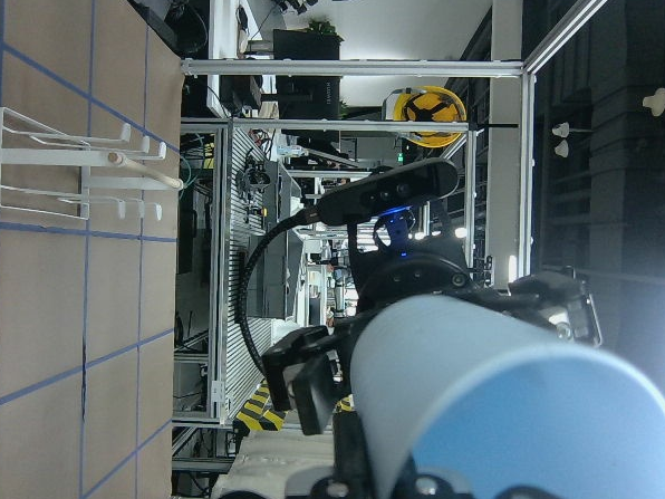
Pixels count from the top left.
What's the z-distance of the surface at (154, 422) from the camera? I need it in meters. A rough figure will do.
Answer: 1.26
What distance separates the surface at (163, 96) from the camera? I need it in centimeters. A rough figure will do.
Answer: 127
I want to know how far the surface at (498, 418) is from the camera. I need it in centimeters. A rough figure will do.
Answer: 17
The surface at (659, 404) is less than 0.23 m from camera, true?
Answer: yes
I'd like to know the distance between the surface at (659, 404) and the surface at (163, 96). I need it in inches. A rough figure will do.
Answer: 51
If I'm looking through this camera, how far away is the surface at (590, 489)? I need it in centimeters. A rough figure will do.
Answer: 15
